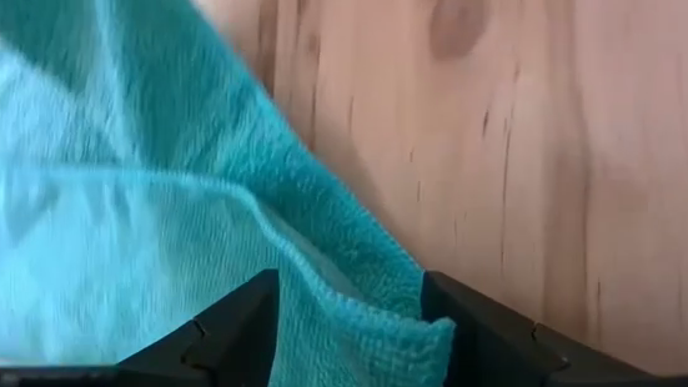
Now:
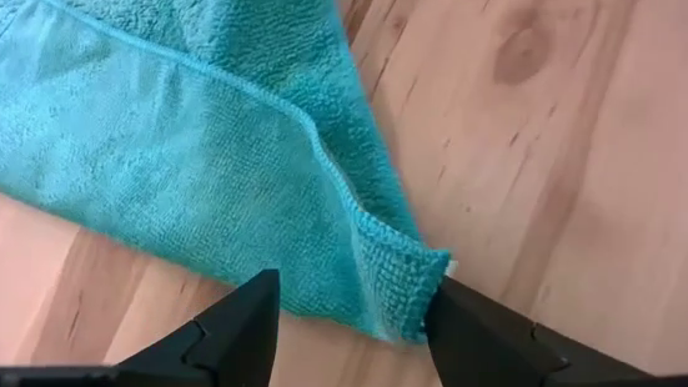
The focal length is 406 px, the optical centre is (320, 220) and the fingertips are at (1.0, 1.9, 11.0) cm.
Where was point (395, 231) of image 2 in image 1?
[381, 311]
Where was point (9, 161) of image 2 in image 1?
[9, 335]
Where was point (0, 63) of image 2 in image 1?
out of view
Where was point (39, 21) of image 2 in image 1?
out of view
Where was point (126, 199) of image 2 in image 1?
[115, 336]
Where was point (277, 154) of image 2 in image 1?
[237, 238]
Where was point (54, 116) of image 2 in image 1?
[34, 275]
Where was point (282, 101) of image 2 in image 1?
[219, 182]
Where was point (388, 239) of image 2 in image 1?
[375, 321]
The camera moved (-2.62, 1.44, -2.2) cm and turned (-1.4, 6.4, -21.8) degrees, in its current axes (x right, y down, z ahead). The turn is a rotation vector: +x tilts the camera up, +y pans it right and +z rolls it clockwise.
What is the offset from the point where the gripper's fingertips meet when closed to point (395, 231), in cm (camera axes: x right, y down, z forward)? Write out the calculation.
Match in image 1: (381, 311)
Lens distortion: small
Corrected for the turn = (381, 311) rotated by (1.4, -6.4, 21.8) degrees = (300, 308)
Shift in x = 300 − 395 = -95 px
Pixels from centre = 300 − 320 = -20 px
Depth = (focal length × move right − pixels from centre × move ahead) ÷ shift = (406 × (-2.62) − (-20) × (-2.2)) ÷ (-95) = (-1063.72 − 44) ÷ (-95) = -1107.72 ÷ (-95) = 11.7 cm
Right of the camera = (x − centre x) × depth ÷ focal length = (395 − 320) × 11.7 ÷ 406 = 2.2 cm
Down from the camera = (y − centre y) × depth ÷ focal length = (231 − 220) × 11.7 ÷ 406 = 0.3 cm
From the fingertips = (right, down, depth) − fingertips = (2.2, 0.3, 11.7) − (1.0, 1.9, 11.0) = (1.2, -1.6, 0.7) cm
Between the fingers? maybe
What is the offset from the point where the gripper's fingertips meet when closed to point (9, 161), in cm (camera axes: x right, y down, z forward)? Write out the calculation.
Match in image 1: (9, 335)
Lens distortion: small
Corrected for the turn = (9, 335) rotated by (1.4, -6.4, 21.8) degrees = (-90, 191)
Shift in x = -90 − 9 = -99 px
Pixels from centre = -90 − 320 = -410 px
Depth = (focal length × move right − pixels from centre × move ahead) ÷ shift = (406 × (-2.62) − (-410) × (-2.2)) ÷ (-99) = (-1063.72 − 902) ÷ (-99) = -1965.72 ÷ (-99) = 19.9 cm
Right of the camera ≈ -15.5 cm
Down from the camera ≈ -2.9 cm
From the fingertips = (right, down, depth) − fingertips = (-15.5, -2.9, 19.9) − (1.0, 1.9, 11.0) = (-16.5, -4.8, 8.9) cm
Between the fingers? no
